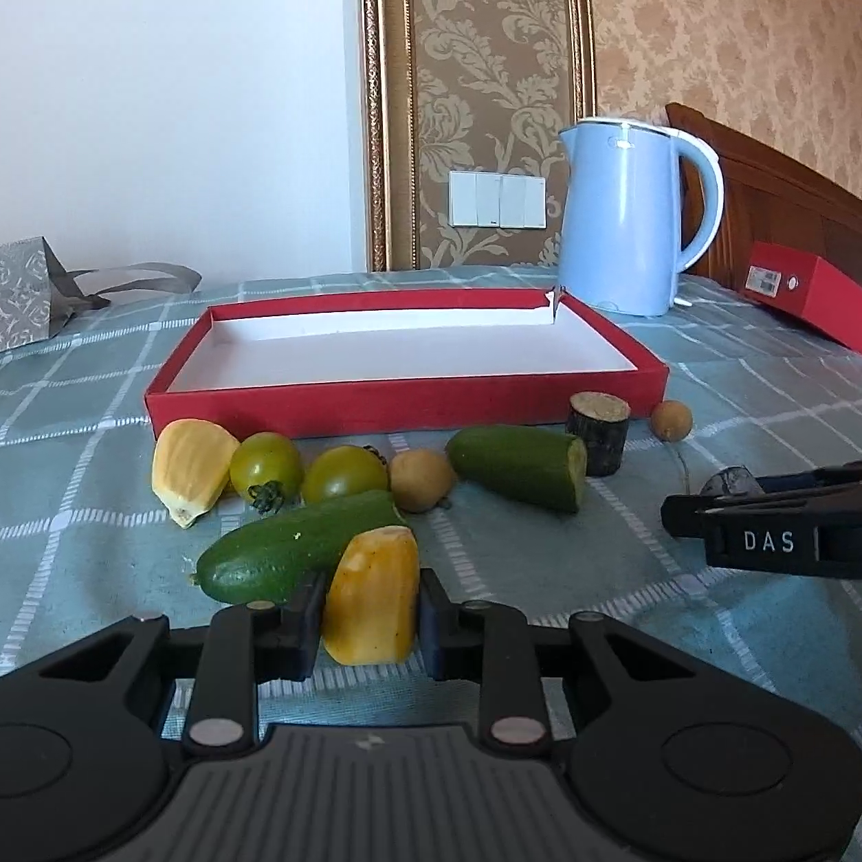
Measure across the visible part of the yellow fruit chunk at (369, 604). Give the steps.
Actual size ≈ 3.6 cm
Endpoints: (366, 664), (375, 528)
Apparent size = √((375 - 366)² + (664 - 528)²) = 136 px
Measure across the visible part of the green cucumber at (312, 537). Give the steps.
Actual size ≈ 7.4 cm
Endpoints: (205, 593), (392, 497)
Apparent size = √((392 - 205)² + (593 - 497)²) = 210 px
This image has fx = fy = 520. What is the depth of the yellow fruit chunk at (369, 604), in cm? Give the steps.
Distance from the camera = focal length · actual size / apparent size = 520 · 3.6 / 136 = 13.8 cm
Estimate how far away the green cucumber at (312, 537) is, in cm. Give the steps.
Distance from the camera = focal length · actual size / apparent size = 520 · 7.4 / 210 = 18.3 cm
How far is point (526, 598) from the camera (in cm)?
18.4
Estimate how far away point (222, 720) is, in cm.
6.3
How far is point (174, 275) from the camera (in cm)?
58.8
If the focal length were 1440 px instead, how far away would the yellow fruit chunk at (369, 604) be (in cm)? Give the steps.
Distance from the camera = focal length · actual size / apparent size = 1440 · 3.6 / 136 = 38.1 cm
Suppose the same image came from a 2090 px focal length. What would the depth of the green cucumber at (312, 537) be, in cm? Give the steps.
Distance from the camera = focal length · actual size / apparent size = 2090 · 7.4 / 210 = 73.6 cm
